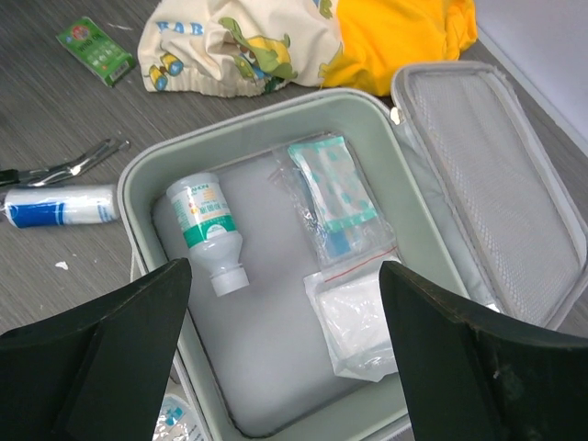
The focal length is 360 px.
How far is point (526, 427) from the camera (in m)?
0.063
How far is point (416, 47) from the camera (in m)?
0.357
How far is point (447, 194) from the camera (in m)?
0.284
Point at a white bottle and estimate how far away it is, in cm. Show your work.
Pixel: (213, 238)
Opposite edges: (187, 176), (233, 290)
Apparent size = √((233 - 187)² + (290 - 176)²) = 123 px
True size ≈ 9.9 cm
Depth = focal length · true size / apparent size = 360 · 9.9 / 123 = 29.0 cm
